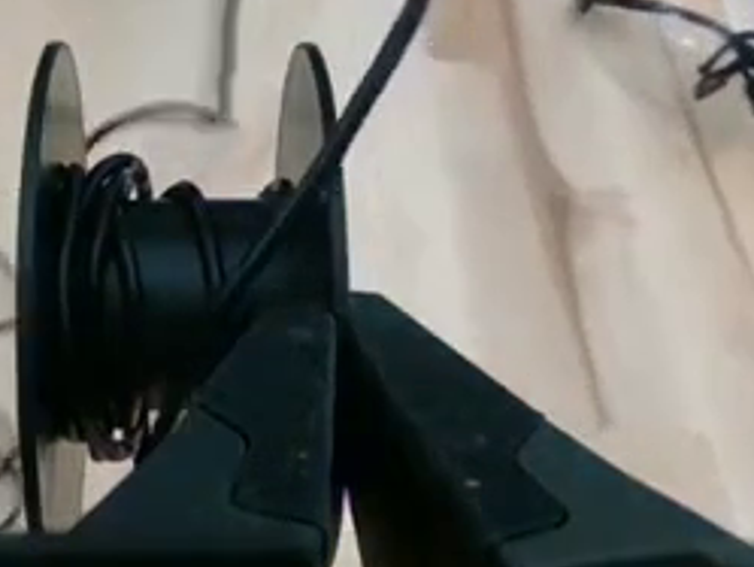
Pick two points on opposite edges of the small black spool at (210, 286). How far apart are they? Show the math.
Real size: about 3.8 cm
Endpoints: (19, 286), (346, 286)
Apparent size = 346 - 19 = 327 px
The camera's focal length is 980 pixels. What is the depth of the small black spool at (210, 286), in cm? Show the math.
Distance = focal length * real size / apparent size = 980 * 3.8 / 327 = 11.4 cm
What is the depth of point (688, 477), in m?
0.353
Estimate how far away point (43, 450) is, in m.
0.114
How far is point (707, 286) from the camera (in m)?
0.405
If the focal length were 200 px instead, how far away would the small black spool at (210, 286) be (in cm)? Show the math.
Distance = focal length * real size / apparent size = 200 * 3.8 / 327 = 2.3 cm
